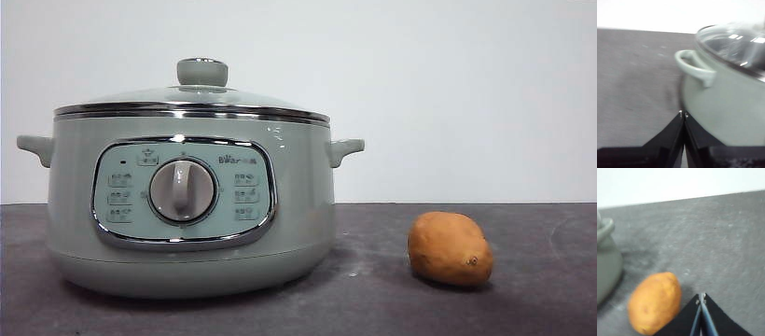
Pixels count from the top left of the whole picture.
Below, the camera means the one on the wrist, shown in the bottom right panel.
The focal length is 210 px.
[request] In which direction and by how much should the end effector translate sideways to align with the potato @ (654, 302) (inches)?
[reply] Left: 2.3 inches.
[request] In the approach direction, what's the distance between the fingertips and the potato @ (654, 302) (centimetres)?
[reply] 10.4 centimetres.
